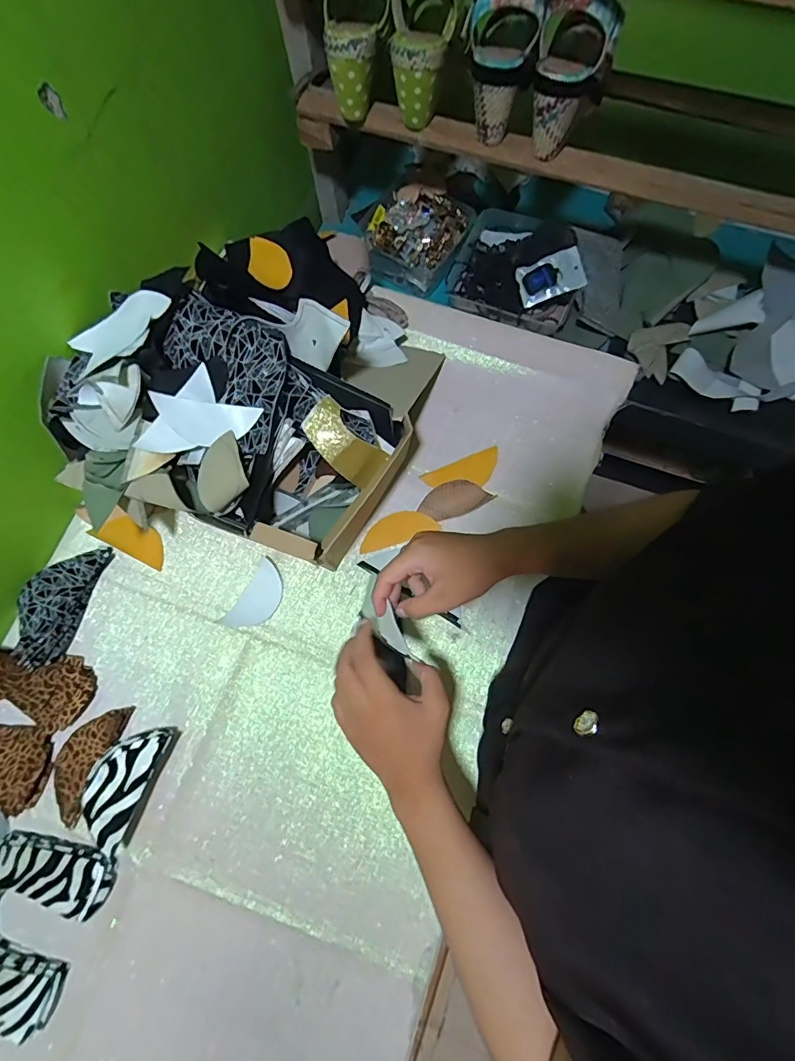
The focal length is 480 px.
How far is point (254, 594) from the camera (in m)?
0.581
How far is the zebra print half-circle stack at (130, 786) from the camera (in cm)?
52.2
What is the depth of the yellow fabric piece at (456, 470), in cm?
62.5
